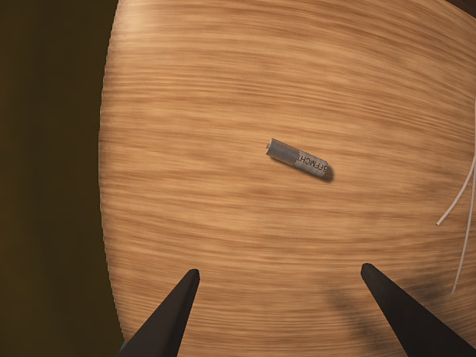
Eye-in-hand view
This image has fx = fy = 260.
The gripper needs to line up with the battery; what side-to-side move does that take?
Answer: From here, 21 millimeters to the right.
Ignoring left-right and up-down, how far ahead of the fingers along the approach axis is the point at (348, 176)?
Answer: Something like 126 millimeters.
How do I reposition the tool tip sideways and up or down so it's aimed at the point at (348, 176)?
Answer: Jog 72 millimeters to the right and 11 millimeters up.
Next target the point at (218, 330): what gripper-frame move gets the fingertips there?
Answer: The fingertips need to go 54 millimeters to the left, 166 millimeters down and 121 millimeters forward.
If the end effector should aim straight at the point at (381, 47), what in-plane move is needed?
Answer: 103 millimeters to the right and 130 millimeters up, roughly.
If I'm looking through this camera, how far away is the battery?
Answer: Roughly 197 millimeters from the viewpoint.
